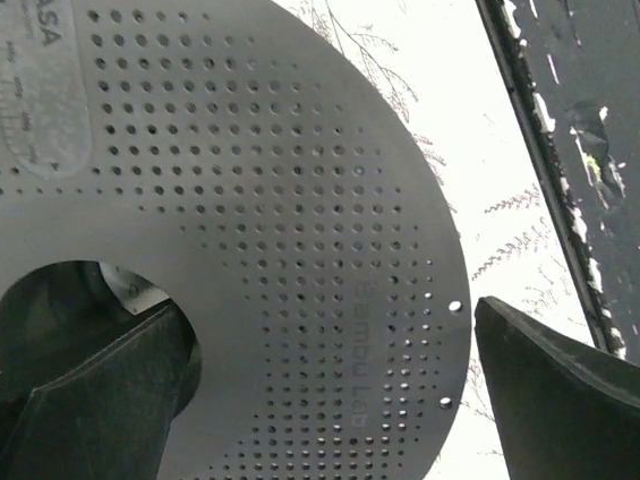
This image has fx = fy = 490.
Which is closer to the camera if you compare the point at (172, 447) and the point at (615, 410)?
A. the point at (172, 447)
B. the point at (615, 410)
B.
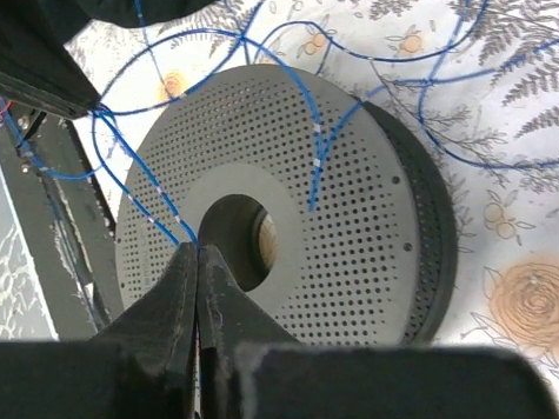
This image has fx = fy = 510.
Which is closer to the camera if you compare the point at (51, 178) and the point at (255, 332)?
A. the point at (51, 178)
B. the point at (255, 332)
B.
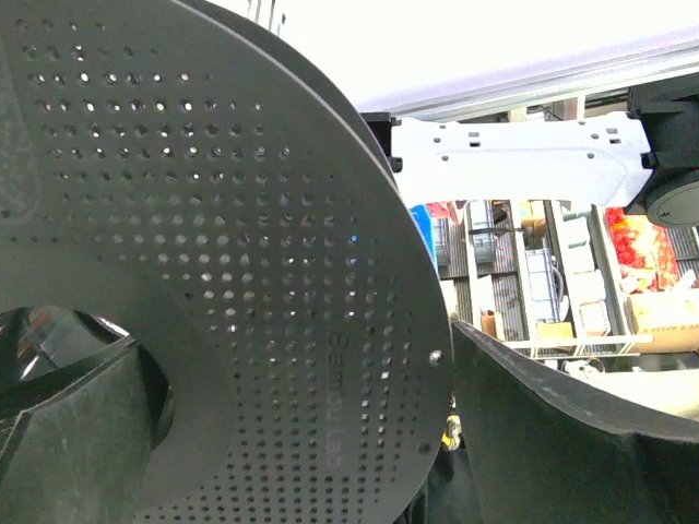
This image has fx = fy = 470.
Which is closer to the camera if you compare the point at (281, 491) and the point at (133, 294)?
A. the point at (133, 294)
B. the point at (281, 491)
A.
